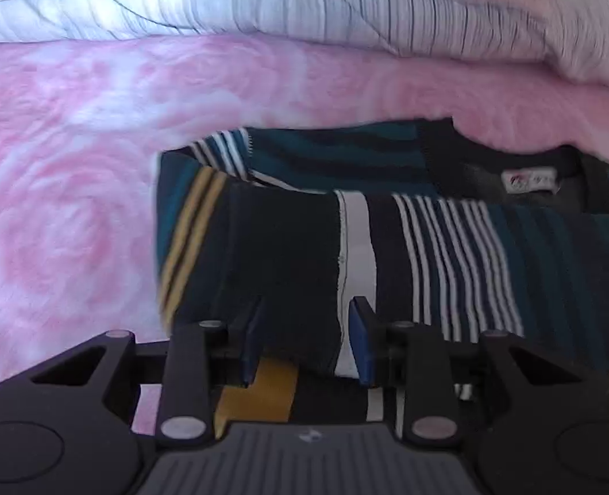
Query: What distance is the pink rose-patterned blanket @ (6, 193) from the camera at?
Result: 227 millimetres
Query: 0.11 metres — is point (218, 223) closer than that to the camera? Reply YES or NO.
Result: NO
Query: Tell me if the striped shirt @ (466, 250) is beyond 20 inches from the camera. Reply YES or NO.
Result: NO
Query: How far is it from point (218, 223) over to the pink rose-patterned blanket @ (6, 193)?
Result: 152 millimetres
